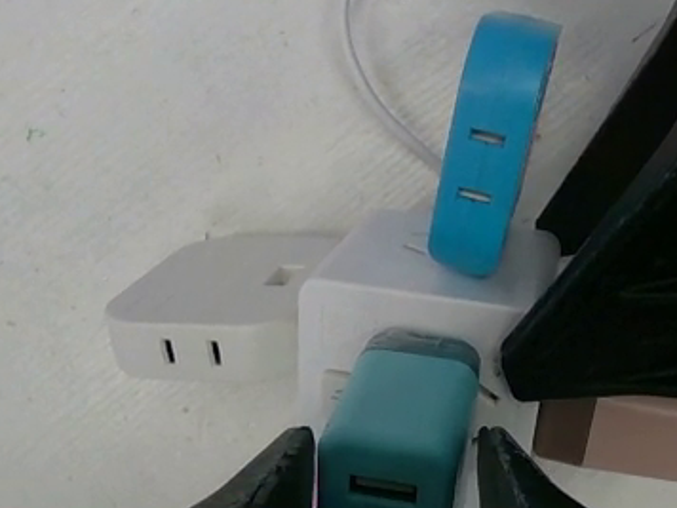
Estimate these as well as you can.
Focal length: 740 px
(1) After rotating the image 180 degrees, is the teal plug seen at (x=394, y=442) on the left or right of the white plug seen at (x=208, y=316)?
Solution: Left.
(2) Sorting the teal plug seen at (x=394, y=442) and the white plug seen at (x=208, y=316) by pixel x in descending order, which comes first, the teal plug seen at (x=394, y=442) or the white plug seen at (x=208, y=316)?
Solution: The teal plug.
